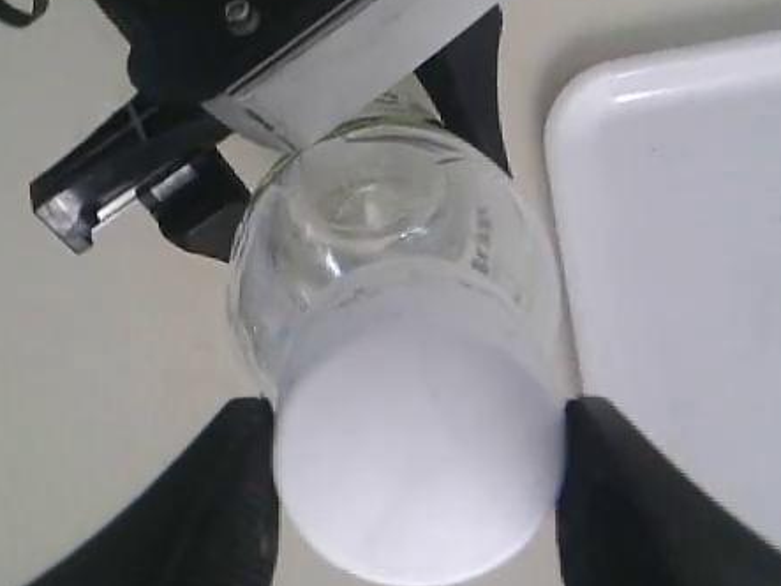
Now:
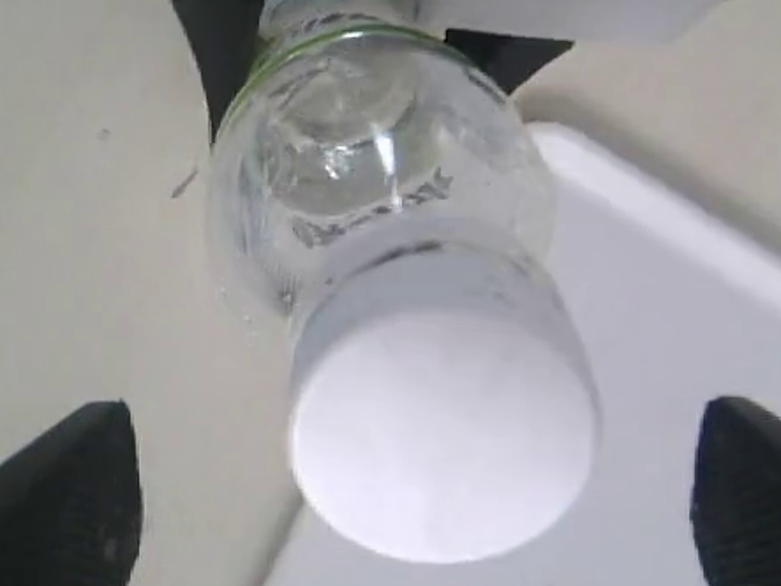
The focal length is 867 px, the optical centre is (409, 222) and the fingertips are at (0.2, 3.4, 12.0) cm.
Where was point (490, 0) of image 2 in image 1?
[330, 95]
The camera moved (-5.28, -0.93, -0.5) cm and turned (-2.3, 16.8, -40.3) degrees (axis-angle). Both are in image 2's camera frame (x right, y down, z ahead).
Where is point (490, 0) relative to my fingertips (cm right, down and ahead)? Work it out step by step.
In image 1: (330, 95)
Lens distortion: small
Without the rotation = (330, 95) rotated by (2.3, -16.8, 40.3) degrees = (203, -58)
Shift in x = 203 − 490 = -287 px
Pixels from centre = 203 − 409 = -206 px
Depth = (focal length × move right − pixels from centre × move ahead) / shift = (867 × (-5.28) − (-206) × (-0.5)) / (-287) = (-4577.76 − 103) / (-287) = -4680.76 / (-287) = 16.3 cm
Right of the camera = (x − centre x) × depth / focal length = (490 − 409) × 16.3 / 867 = 1.5 cm
Down from the camera = (y − centre y) × depth / focal length = (0 − 222) × 16.3 / 867 = -4.2 cm
From the fingertips = (right, down, depth) − fingertips = (1.5, -4.2, 16.3) − (0.2, 3.4, 12.0) = (1.3, -7.6, 4.3) cm
Between the fingers? no
